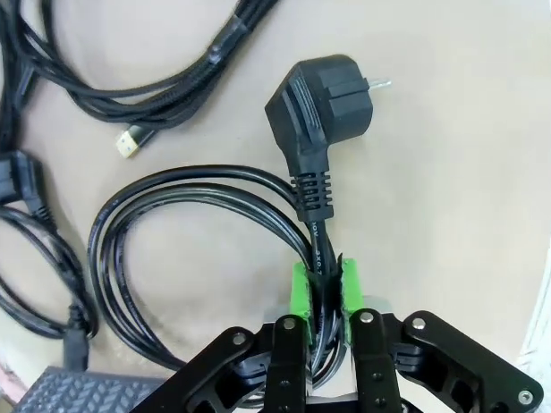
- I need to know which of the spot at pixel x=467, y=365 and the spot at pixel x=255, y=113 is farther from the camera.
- The spot at pixel x=255, y=113
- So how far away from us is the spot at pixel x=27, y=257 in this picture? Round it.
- Around 21 centimetres
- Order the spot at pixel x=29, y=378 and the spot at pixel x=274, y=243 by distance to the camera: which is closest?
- The spot at pixel x=274, y=243
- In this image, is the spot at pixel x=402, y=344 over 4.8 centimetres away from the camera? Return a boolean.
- True
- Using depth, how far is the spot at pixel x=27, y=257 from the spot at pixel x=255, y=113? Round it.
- Around 22 centimetres
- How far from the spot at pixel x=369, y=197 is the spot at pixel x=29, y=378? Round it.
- Around 45 centimetres
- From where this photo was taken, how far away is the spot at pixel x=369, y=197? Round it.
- Around 18 centimetres
